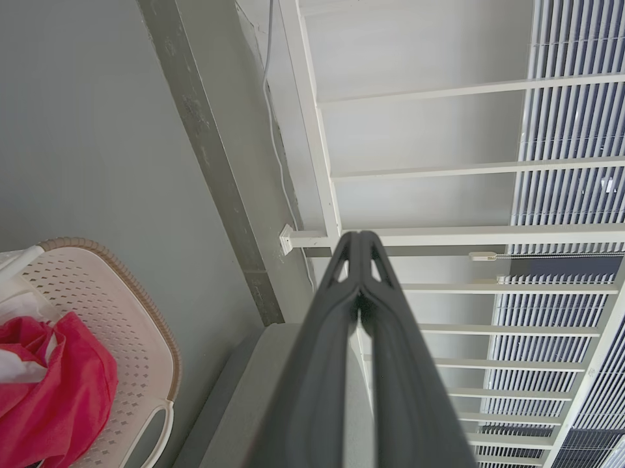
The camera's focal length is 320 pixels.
Measure the basket at [126, 325] to point [184, 19], straight line. Give it in mm.

About 543 millimetres.

Give me the depth of the basket at [126, 325]. Give it in mm.

That's 464 millimetres.

Give an estimate of the distance between point [396, 160] and point [489, 331]. Give it in mm.

roughly 649 millimetres

Give me the range from the camera to point [489, 331]. Give it in mm.

It's roughly 1014 millimetres from the lens.

